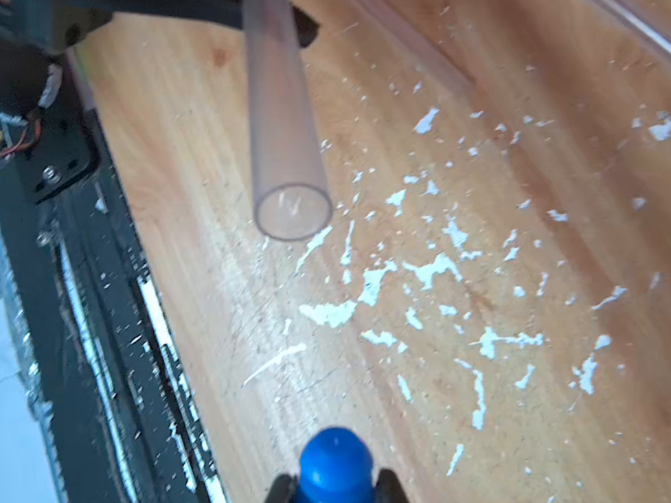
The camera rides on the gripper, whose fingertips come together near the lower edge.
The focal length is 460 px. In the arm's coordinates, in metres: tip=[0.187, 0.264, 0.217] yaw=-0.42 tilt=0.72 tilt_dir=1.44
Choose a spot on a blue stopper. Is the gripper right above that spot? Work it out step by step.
Blue stopper: pixel (334, 501)
Where the gripper would land: (339, 497)
Offset right in the image ≈ 0.002 m
Offset up in the image ≈ 0.002 m
Image right, in the arm's axes = (cos(yaw), sin(yaw)) = (cos(-0.42), sin(-0.42)) = (0.913, -0.408)
Image up, in the arm's axes = (-sin(yaw), cos(yaw)) = (0.408, 0.913)
Move = offset right × image right + offset up × image up = 0.002 × (0.913, -0.408) + 0.002 × (0.408, 0.913) = (0.003, 0.001) m
Target = tip + move = (0.187, 0.264) + (0.003, 0.001) = (0.190, 0.265) m
Distance to move = √(0.003² + 0.001²) = 0.003 m
Lined up (within 0.02 m)? 0.003 < 0.02, so yes
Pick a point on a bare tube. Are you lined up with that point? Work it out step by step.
Bare tube: pixel (404, 32)
Where the gripper would land: (339, 497)
Offset right in the image ≈ -0.001 m
Offset up in the image ≈ 0.234 m
Image right, in the arm's axes = (cos(yaw), sin(yaw)) = (cos(-0.42), sin(-0.42)) = (0.913, -0.408)
Image up, in the arm's axes = (-sin(yaw), cos(yaw)) = (0.408, 0.913)
Move = offset right × image right + offset up × image up = -0.001 × (0.913, -0.408) + 0.234 × (0.408, 0.913) = (0.095, 0.214) m
Target = tip + move = (0.187, 0.264) + (0.095, 0.214) = (0.282, 0.478) m
Distance to move = √(0.095² + 0.214²) = 0.234 m
Lined up (within 0.02 m)? 0.234 ≥ 0.02, so no
